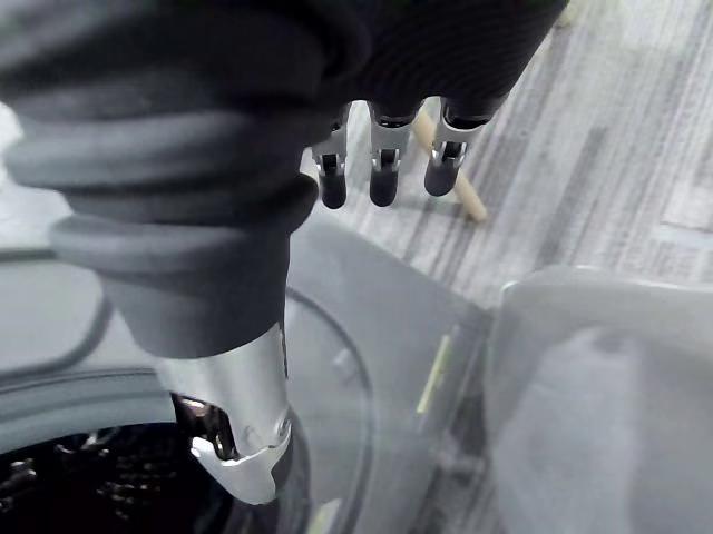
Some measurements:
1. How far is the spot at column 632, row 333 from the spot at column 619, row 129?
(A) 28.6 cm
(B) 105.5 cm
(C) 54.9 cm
A
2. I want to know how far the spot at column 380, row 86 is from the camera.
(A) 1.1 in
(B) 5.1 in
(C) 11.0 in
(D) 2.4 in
D
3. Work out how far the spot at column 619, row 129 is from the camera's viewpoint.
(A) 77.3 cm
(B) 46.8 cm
B
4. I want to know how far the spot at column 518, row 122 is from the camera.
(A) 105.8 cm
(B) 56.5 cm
B
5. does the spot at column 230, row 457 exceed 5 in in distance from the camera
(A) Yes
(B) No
B
